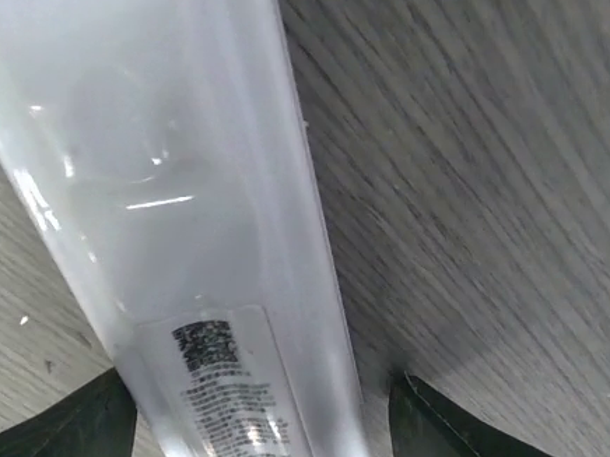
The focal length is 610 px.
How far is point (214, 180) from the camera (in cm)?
9.4
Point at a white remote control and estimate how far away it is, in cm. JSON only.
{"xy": [153, 185], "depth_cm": 9.5}
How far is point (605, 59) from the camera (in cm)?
10.1
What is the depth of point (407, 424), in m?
0.13
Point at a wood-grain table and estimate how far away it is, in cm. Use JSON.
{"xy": [544, 141], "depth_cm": 11.0}
